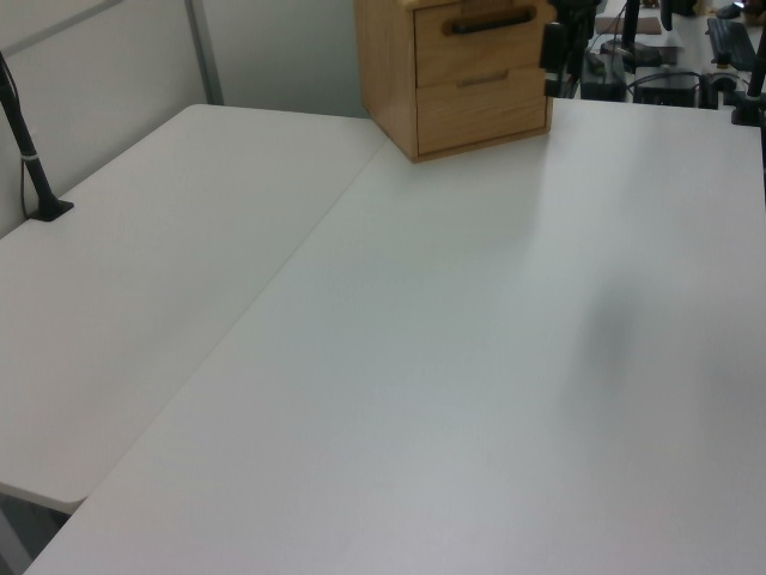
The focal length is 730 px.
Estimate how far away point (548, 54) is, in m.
0.99
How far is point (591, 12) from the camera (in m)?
1.03
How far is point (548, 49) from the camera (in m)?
0.96
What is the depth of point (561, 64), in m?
0.98
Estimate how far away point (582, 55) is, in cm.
105.8
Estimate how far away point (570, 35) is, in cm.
97.6
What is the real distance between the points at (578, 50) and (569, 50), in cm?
9.0
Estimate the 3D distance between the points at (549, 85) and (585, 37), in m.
0.10
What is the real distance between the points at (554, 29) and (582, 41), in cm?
11.2
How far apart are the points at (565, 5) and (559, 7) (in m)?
0.009
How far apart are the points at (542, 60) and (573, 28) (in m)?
0.06
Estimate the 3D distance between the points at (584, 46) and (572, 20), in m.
0.09
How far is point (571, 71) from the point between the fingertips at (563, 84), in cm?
4.4
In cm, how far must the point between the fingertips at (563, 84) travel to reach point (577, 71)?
4.4
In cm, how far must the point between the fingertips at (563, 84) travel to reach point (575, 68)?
4.5
